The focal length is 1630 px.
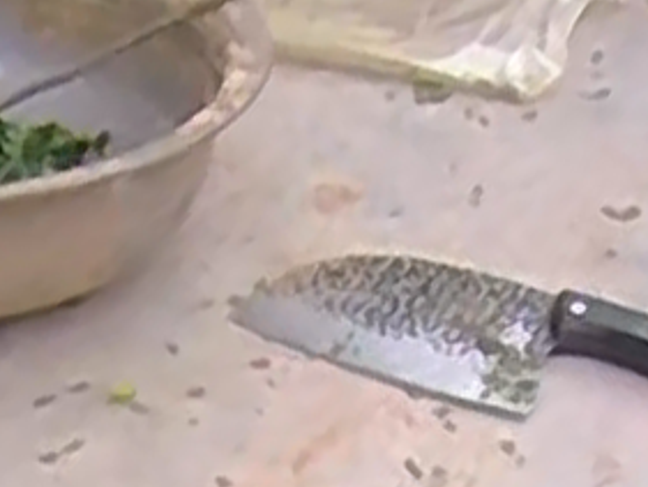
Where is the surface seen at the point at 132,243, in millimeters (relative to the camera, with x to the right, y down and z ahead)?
(-88, 0, 748)

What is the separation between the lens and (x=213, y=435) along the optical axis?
724mm

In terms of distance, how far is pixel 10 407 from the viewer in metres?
0.73

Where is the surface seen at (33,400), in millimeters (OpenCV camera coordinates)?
(-133, 72, 740)

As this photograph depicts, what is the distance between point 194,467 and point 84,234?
113 mm

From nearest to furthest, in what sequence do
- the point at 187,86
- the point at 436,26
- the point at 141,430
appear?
the point at 141,430 < the point at 187,86 < the point at 436,26

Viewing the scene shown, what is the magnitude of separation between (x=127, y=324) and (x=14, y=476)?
11.5 centimetres

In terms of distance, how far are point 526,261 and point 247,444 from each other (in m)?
0.21

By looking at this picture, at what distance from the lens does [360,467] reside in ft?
2.33

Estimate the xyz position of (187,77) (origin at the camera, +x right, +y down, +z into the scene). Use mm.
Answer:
(-71, -87, 853)

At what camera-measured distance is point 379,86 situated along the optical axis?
0.98 metres

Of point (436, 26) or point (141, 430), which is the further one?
point (436, 26)

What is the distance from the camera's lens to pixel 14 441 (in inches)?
28.06

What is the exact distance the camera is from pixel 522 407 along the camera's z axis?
0.74 meters

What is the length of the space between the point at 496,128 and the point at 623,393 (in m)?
0.23

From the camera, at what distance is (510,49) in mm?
999

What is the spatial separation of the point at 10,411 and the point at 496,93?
381 millimetres

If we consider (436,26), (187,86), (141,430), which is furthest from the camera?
(436,26)

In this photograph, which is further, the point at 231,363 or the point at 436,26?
the point at 436,26

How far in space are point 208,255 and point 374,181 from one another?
112 mm

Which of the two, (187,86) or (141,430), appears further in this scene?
(187,86)

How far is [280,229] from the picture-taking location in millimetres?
866

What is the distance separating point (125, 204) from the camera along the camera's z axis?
0.73 meters
